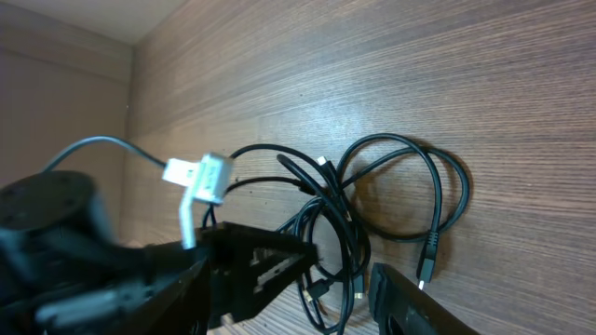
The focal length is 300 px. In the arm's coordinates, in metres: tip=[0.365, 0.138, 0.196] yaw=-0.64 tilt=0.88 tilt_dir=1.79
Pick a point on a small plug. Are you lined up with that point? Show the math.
Small plug: pixel (426, 261)
Going straight down, the gripper lands at: (467, 229)
Gap right in the image ≈ -0.028 m
Gap up in the image ≈ -0.026 m
Image right, in the arm's axes = (cos(yaw), sin(yaw)) = (cos(-0.64), sin(-0.64)) = (0.802, -0.597)
Image up, in the arm's axes = (-sin(yaw), cos(yaw)) = (0.597, 0.802)
Move = gap right · image right + gap up · image up = -0.028 · (0.802, -0.597) + (-0.026) · (0.597, 0.802) = (-0.038, -0.004) m
New position = tip + move = (0.365, 0.138) + (-0.038, -0.004) = (0.327, 0.134) m
Distance to move = √((-0.038)² + (-0.004)²) = 0.038 m
Lined up (within 0.02 m)? 0.038 ≥ 0.02, so no
